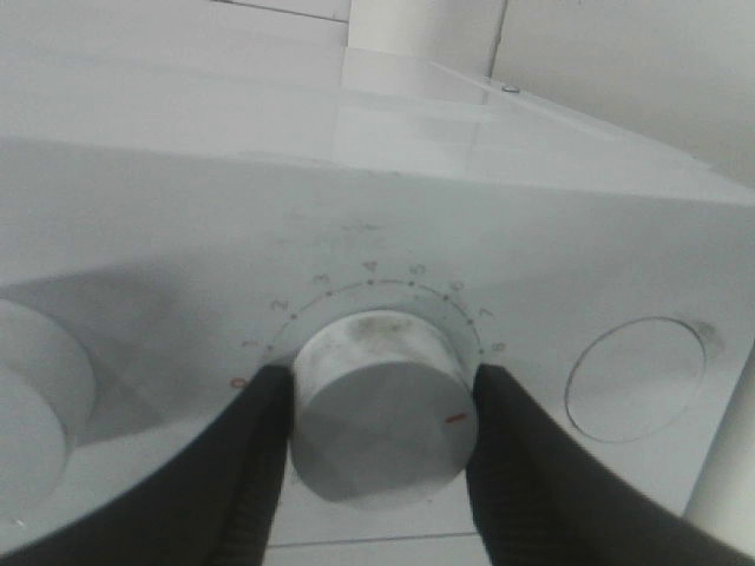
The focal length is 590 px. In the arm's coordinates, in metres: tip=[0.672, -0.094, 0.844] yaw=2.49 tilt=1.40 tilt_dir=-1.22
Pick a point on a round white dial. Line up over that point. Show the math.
Round white dial: at (379, 419)
Going straight down, the gripper lands at: (583, 412)
Gap right in the image ≈ 0.016 m (as if seen from straight overhead; perspective puts the point's pixel left of the landing spot)
Gap up in the image ≈ 0.001 m
Image right, in the arm's axes = (cos(yaw), sin(yaw)) = (cos(2.49), sin(2.49)) = (-0.795, 0.606)
Image up, in the arm's axes = (-sin(yaw), cos(yaw)) = (-0.606, -0.795)
Move = gap right × image right + gap up × image up = 0.016 × (-0.795, 0.606) + 0.001 × (-0.606, -0.795) = (-0.013, 0.009) m
Goal = tip + move = (0.672, -0.094) + (-0.013, 0.009) = (0.659, -0.085) m
Length of the move = √((-0.013)² + 0.009²) = 0.016 m
Lined up to begin with (within 0.02 m)? 0.016 < 0.02, so yes
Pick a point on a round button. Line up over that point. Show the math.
Round button: at (637, 379)
Going straight down, the gripper lands at: (583, 412)
Gap right in the image ≈ 0.002 m
Gap up in the image ≈ 0.008 m
Image right, in the arm's axes = (cos(yaw), sin(yaw)) = (cos(2.49), sin(2.49)) = (-0.795, 0.606)
Image up, in the arm's axes = (-sin(yaw), cos(yaw)) = (-0.606, -0.795)
Move = gap right × image right + gap up × image up = 0.002 × (-0.795, 0.606) + 0.008 × (-0.606, -0.795) = (-0.006, -0.005) m
Goal = tip + move = (0.672, -0.094) + (-0.006, -0.005) = (0.666, -0.099) m
Length of the move = √((-0.006)² + (-0.005)²) = 0.008 m
Lined up to begin with (within 0.02 m)? 0.008 < 0.02, so yes
